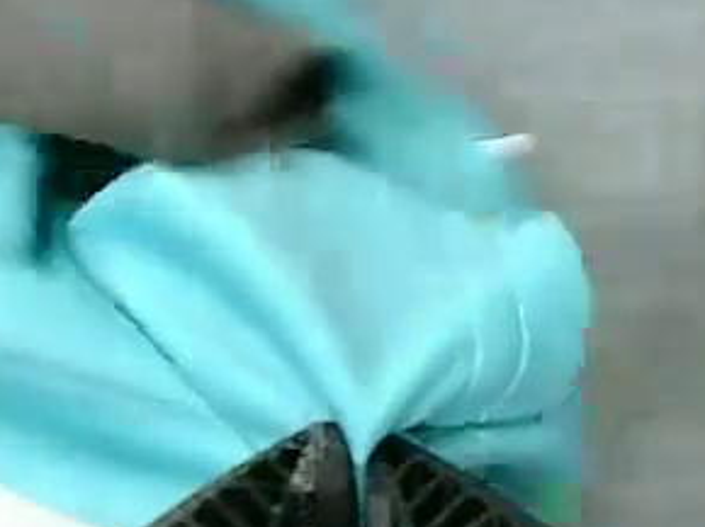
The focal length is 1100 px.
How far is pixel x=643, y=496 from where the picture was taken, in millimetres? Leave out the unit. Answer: 239
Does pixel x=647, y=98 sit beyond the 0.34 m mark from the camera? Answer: No
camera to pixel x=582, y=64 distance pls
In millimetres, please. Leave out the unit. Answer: 253
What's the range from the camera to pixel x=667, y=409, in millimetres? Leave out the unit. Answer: 241
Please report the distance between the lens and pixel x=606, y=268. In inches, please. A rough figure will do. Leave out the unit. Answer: 10
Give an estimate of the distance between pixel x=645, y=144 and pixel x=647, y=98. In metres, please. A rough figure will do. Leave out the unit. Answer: 0.01
